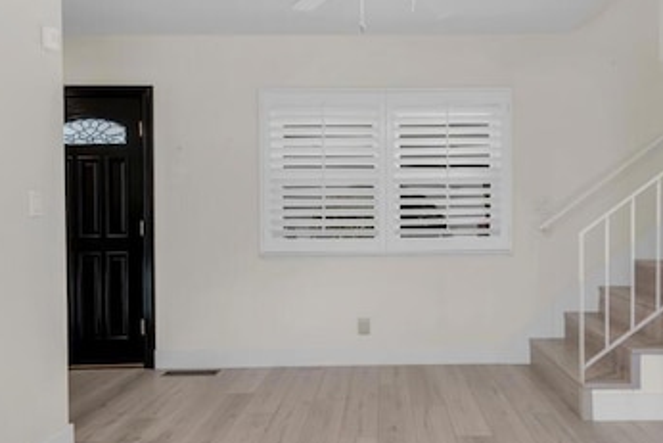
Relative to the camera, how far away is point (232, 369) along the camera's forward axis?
458 cm

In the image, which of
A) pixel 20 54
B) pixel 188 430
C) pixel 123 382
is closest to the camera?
pixel 20 54

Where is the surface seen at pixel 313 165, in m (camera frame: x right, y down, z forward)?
(-0.13, -0.44, 4.59)

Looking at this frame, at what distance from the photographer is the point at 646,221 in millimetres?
4447

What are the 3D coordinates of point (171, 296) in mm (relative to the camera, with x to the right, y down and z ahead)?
(-1231, 585, 4678)

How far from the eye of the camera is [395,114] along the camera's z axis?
4520 millimetres

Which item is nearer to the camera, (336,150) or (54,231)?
(54,231)

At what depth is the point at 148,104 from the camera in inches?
184

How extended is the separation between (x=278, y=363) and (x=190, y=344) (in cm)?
71

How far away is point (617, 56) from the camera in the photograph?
14.3 feet

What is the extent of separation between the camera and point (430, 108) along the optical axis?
14.7 ft

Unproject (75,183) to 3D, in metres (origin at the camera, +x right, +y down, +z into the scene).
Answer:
(-1.98, -0.30, 4.76)

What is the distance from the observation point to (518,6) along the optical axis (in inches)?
149

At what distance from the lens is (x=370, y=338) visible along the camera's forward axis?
4554 mm

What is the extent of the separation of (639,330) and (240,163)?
10.2 ft

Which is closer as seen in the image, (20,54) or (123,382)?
(20,54)

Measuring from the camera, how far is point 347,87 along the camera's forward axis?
4.56m

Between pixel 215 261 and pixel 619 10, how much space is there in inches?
139

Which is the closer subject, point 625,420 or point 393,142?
point 625,420

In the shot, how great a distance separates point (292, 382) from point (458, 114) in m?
2.39

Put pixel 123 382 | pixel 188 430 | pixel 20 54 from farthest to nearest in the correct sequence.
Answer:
pixel 123 382 → pixel 188 430 → pixel 20 54

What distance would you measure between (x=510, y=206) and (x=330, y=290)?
1569 mm

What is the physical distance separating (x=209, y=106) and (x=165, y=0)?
0.96 meters
